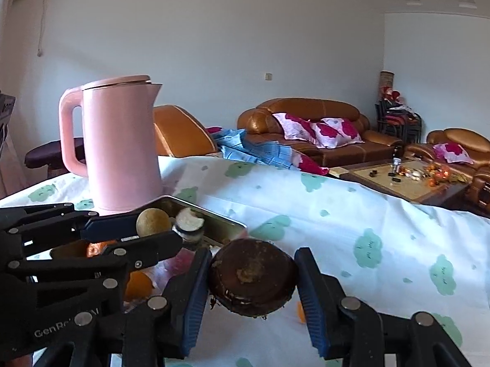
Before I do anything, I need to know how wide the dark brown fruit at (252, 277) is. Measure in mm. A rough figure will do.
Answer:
38 millimeters
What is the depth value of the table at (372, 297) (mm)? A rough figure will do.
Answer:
245 millimeters
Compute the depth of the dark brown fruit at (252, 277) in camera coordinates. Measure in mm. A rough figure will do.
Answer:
102 millimeters
